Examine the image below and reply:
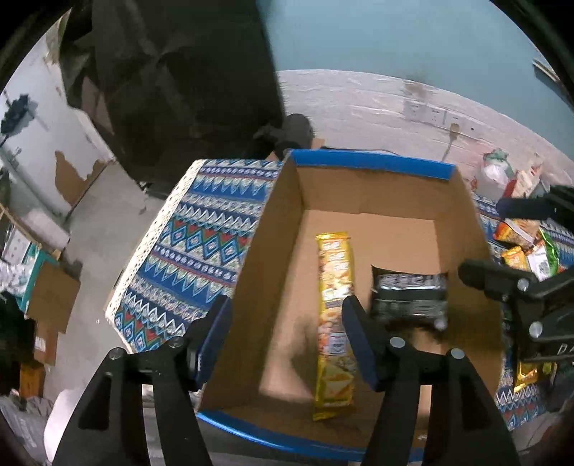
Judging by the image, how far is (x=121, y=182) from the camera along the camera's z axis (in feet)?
4.341

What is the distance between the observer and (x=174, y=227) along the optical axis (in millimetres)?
382

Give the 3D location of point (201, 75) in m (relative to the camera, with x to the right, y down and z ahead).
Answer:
(-0.217, -0.428, 0.415)

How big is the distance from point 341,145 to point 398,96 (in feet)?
1.197

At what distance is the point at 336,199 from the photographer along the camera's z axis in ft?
1.055

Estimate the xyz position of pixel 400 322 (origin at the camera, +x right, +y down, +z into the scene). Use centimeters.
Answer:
(12.4, 8.7, 20.1)

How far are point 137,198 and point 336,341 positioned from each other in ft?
4.579

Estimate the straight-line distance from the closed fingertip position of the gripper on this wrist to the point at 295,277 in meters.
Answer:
0.162

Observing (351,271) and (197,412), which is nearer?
(197,412)

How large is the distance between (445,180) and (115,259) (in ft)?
4.331

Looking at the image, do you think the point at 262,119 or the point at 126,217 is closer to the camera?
the point at 262,119

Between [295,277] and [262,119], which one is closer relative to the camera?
[295,277]

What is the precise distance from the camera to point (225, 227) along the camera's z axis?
0.371 meters

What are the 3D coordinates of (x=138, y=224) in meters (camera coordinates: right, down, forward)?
(-0.803, -0.094, 1.007)

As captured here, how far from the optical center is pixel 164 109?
1.395 feet

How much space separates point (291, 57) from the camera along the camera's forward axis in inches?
24.70

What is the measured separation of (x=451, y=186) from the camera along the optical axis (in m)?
0.219

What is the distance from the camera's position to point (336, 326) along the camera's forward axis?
213 mm

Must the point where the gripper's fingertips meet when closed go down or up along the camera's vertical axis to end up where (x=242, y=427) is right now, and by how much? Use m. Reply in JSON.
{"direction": "down", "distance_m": 0.096}

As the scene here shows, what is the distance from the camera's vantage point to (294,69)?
0.667 m

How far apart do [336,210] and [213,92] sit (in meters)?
0.476

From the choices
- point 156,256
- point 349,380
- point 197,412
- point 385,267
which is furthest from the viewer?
point 156,256

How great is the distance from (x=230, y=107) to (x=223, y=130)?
0.079m

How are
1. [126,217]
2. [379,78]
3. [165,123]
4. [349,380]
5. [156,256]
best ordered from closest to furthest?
[349,380] < [156,256] < [165,123] < [379,78] < [126,217]

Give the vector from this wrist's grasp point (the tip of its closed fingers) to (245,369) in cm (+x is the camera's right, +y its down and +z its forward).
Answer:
(-4.0, 9.2, 5.9)

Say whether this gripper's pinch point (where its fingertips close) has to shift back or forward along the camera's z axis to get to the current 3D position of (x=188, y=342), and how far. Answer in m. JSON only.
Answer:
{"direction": "back", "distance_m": 0.059}

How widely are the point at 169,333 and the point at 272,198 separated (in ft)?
0.768
